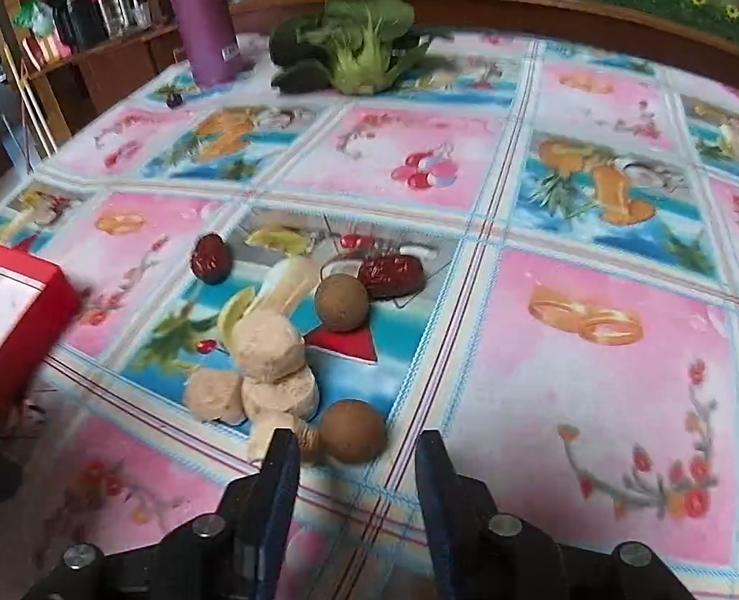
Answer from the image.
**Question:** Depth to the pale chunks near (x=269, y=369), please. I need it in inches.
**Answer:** 5.7

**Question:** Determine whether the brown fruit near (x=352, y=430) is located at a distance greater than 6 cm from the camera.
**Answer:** yes

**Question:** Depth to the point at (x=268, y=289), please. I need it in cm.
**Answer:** 20.5

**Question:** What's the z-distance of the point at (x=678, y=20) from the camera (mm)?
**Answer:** 773

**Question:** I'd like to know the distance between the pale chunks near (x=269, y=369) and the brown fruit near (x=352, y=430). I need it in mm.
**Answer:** 34

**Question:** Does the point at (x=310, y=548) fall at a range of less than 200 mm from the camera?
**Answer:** yes

